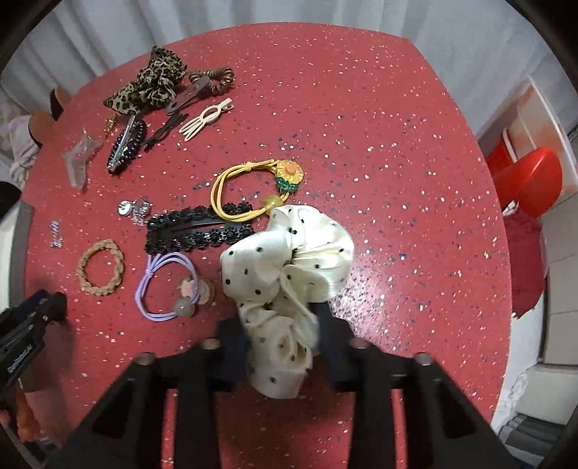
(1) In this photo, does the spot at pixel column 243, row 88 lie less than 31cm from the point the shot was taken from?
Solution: Yes
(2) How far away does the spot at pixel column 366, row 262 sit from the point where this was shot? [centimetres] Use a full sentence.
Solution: The distance from the camera to the spot at pixel column 366, row 262 is 13.1cm.
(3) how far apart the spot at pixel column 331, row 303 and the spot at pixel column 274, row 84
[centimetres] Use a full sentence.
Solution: Measured in 3D, the distance from the spot at pixel column 331, row 303 to the spot at pixel column 274, row 84 is 20.1cm.
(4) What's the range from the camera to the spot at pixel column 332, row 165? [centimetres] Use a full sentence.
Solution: The camera sees the spot at pixel column 332, row 165 at a depth of 14.9cm.
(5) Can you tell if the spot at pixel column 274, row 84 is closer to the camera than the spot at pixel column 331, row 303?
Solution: No
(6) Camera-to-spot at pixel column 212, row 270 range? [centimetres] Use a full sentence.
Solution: The spot at pixel column 212, row 270 appears at a camera distance of 13.5cm.
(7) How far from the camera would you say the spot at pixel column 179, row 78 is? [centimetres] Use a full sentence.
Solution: From where the picture was taken, the spot at pixel column 179, row 78 is about 16.4cm away.
